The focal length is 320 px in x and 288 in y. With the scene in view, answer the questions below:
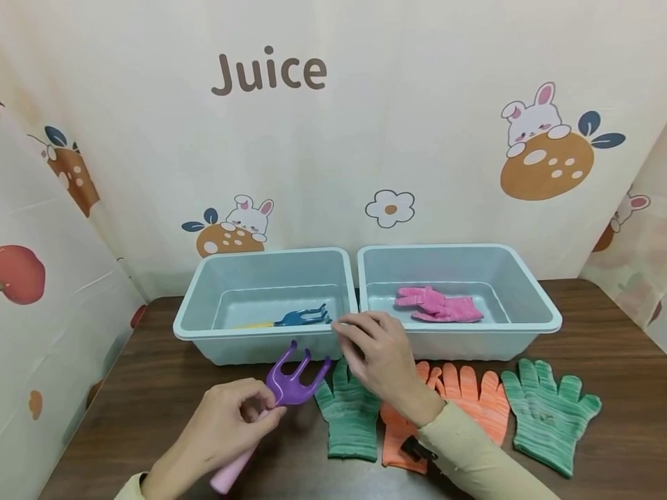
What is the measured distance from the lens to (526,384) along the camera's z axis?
1.774ft

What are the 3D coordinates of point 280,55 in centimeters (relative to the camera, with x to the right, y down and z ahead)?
(-7.2, -29.2, 43.4)

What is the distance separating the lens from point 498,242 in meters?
0.639

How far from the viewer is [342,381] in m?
0.552

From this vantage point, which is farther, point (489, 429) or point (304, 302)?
point (304, 302)

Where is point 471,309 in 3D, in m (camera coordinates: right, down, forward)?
(0.271, 0.132, 0.654)

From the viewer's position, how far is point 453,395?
530 mm

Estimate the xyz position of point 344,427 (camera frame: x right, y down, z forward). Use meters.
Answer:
(0.016, 0.300, 0.490)

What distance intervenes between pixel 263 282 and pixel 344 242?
20.3 cm

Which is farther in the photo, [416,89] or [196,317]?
[196,317]

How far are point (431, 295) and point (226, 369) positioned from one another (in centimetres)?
43.6

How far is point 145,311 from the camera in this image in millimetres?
693

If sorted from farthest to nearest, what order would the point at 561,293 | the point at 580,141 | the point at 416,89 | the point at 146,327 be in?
the point at 561,293 → the point at 146,327 → the point at 580,141 → the point at 416,89

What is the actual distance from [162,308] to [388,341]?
0.531 m

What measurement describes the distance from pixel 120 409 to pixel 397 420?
0.452 metres

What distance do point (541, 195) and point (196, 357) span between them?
716mm

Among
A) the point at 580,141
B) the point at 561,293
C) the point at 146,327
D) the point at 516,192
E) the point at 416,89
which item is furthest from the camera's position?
the point at 561,293

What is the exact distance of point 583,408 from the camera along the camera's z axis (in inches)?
19.84

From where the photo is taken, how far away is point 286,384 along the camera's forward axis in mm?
448

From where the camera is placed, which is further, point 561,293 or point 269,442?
point 561,293

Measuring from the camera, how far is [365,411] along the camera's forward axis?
0.508 meters

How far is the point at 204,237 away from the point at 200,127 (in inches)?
8.81

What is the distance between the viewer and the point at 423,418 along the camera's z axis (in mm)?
401
